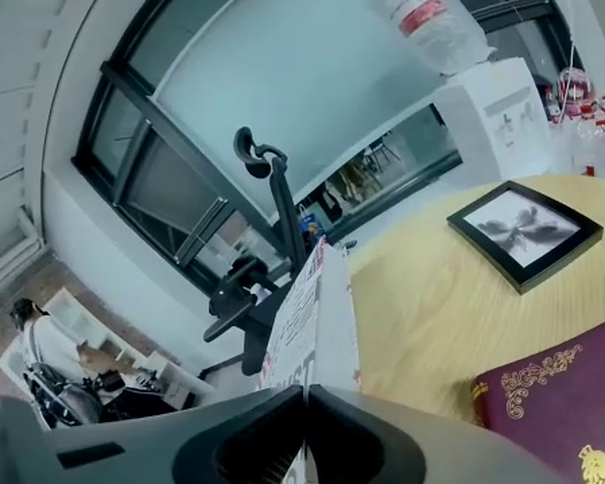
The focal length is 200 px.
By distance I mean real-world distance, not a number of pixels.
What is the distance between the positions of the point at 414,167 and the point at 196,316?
2.033m

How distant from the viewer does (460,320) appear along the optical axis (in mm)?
142

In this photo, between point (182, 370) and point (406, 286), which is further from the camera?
point (182, 370)

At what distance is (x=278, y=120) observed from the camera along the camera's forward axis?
1164 millimetres

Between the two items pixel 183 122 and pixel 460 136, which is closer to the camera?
pixel 460 136

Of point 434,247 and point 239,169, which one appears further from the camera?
point 239,169

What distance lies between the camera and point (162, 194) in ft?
5.042

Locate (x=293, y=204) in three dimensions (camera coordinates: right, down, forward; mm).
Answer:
(-31, -124, 675)

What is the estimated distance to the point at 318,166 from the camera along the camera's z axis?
1.256 meters

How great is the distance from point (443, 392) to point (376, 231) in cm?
109.2

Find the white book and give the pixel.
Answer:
[318, 295]

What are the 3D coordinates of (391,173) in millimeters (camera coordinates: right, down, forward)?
(599, -489, 1339)

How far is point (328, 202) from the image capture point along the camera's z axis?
1.496m

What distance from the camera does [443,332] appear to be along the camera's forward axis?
0.473 ft

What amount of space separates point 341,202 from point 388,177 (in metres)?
0.374

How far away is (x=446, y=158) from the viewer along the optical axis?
1113 millimetres

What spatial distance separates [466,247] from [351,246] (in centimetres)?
99.1

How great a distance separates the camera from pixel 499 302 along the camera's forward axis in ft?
0.415
